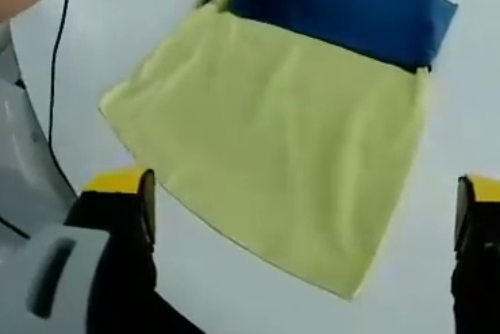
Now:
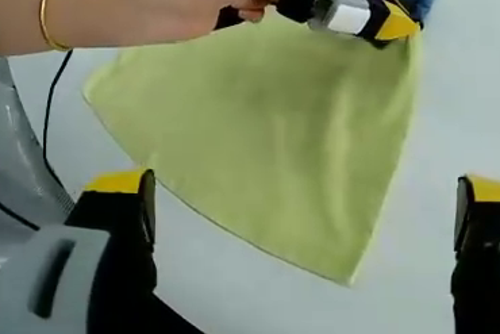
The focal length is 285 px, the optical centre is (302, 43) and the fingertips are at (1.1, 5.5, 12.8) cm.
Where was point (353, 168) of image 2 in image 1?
[360, 191]
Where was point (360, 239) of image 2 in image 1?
[364, 257]
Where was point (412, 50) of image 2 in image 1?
[420, 91]
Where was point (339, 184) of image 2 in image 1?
[346, 205]
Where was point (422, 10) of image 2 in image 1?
[430, 53]
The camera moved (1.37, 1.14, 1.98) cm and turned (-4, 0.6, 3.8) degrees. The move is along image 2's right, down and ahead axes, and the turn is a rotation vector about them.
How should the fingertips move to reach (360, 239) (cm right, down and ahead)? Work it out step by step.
Match in image 1: (364, 257)
Lens distortion: too large to triangulate
Depth ≈ 16.3 cm
Right of the camera ≈ 4.1 cm
Down from the camera ≈ 13.8 cm
From the fingertips = (right, down, depth) - fingertips = (4.1, 13.8, 16.3) - (1.1, 5.5, 12.8) = (3.0, 8.3, 3.5) cm
Between the fingers? no
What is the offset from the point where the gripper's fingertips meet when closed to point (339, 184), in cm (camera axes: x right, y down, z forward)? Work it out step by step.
Match in image 1: (346, 205)
Lens distortion: too large to triangulate
Depth ≈ 19.4 cm
Right of the camera ≈ 2.8 cm
Down from the camera ≈ 10.6 cm
From the fingertips = (right, down, depth) - fingertips = (2.8, 10.6, 19.4) - (1.1, 5.5, 12.8) = (1.7, 5.1, 6.6) cm
Between the fingers? no
